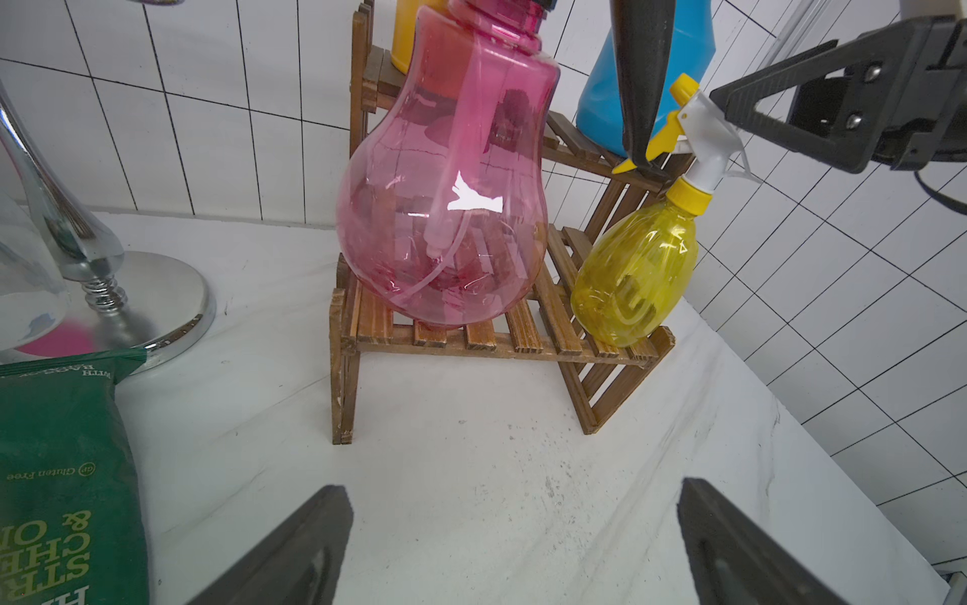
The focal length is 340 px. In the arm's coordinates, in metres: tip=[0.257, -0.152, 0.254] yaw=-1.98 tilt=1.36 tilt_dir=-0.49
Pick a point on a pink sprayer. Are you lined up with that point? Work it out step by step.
Pink sprayer: pixel (445, 208)
Spot straight below the gripper: below the picture
Offset right in the picture ≈ -0.033 m
Offset up in the picture ≈ 0.142 m
Picture right, in the arm's axes = (cos(yaw), sin(yaw)) = (cos(-1.98), sin(-1.98)) = (-0.398, -0.917)
Picture up, in the arm's axes = (-sin(yaw), cos(yaw)) = (0.917, -0.398)
Move = offset right * picture right + offset up * picture up = -0.033 * (-0.398, -0.917) + 0.142 * (0.917, -0.398) = (0.143, -0.026) m
Goal = tip + move = (0.257, -0.152) + (0.143, -0.026) = (0.400, -0.178) m
Distance to move = sqrt(0.143^2 + (-0.026)^2) = 0.145 m
Lined up (within 0.02 m)? 0.145 >= 0.02, so no
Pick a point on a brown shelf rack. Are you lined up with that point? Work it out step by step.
Brown shelf rack: pixel (472, 340)
Spot straight below the gripper: below the picture
Offset right in the picture ≈ 0.011 m
Offset up in the picture ≈ 0.140 m
Picture right, in the arm's axes = (cos(yaw), sin(yaw)) = (cos(-1.98), sin(-1.98)) = (-0.398, -0.917)
Picture up, in the arm's axes = (-sin(yaw), cos(yaw)) = (0.917, -0.398)
Move = offset right * picture right + offset up * picture up = 0.011 * (-0.398, -0.917) + 0.140 * (0.917, -0.398) = (0.124, -0.066) m
Goal = tip + move = (0.257, -0.152) + (0.124, -0.066) = (0.381, -0.218) m
Distance to move = sqrt(0.124^2 + (-0.066)^2) = 0.140 m
Lined up (within 0.02 m)? 0.140 >= 0.02, so no
